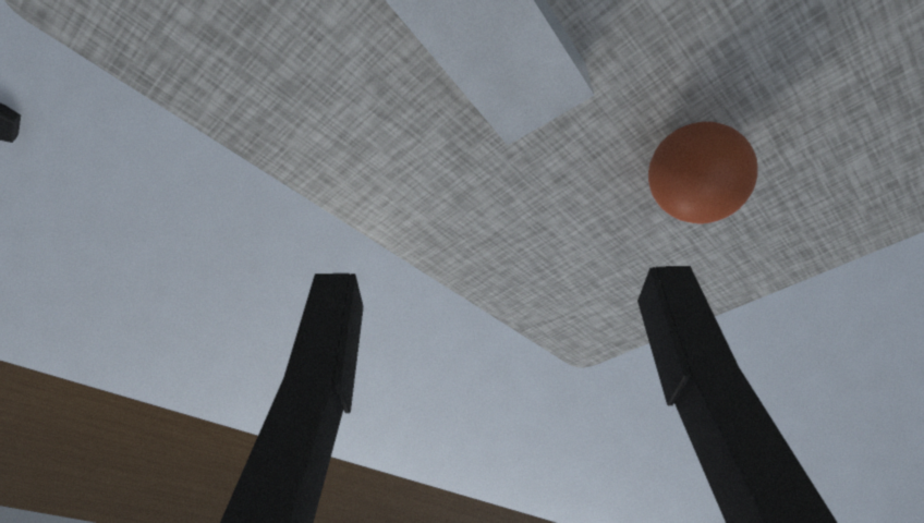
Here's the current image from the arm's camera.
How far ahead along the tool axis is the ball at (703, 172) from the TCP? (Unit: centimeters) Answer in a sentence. Along the tool axis, the ball at (703, 172) sits beyond the tool tip by 8.4 centimeters.
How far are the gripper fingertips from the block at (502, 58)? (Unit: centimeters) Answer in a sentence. The block at (502, 58) is located 9.9 centimeters from the end effector's fingertips.
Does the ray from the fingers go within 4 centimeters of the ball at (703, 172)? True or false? false
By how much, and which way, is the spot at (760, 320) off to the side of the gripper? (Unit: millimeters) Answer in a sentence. The left/right displacement of the spot at (760, 320) relative to the tool tip is 187 millimeters right.
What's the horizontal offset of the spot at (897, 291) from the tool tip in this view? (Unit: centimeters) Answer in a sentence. The lateral offset of the spot at (897, 291) from the gripper fingertips is 25.8 centimeters right.
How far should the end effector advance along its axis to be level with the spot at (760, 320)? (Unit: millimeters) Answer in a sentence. Measured along the approach axis, the fingertips are short of the spot at (760, 320) by 122 millimeters.
